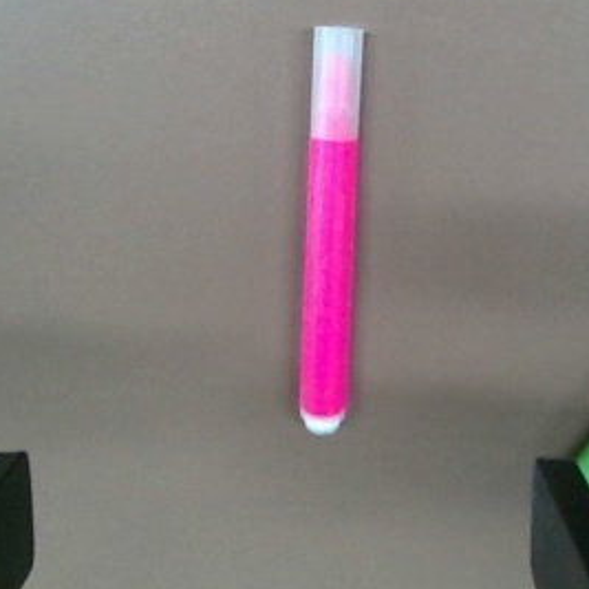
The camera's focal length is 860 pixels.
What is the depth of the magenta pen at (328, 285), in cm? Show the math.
Actual size ~ 13.3 cm
Endpoints: (323, 433), (338, 28)
Size in pixels = sqrt((338 - 323)**2 + (433 - 28)**2) = 405 px
Depth = focal length * actual size / size in pixels = 860 * 13.3 / 405 = 28.2 cm
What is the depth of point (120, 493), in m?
0.301
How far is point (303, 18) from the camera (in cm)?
27.5
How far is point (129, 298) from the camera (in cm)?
29.0
